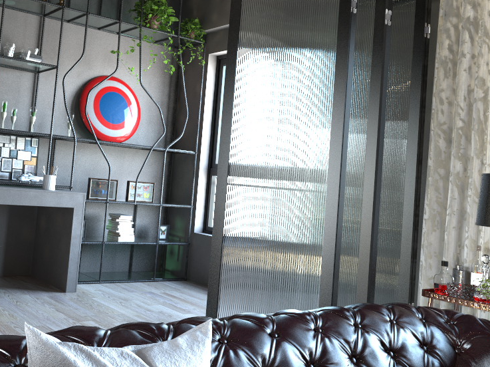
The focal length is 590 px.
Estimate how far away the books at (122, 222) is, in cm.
610.0
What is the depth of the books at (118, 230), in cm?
609.4
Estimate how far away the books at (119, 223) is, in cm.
610.3
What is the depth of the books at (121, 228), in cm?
609.4
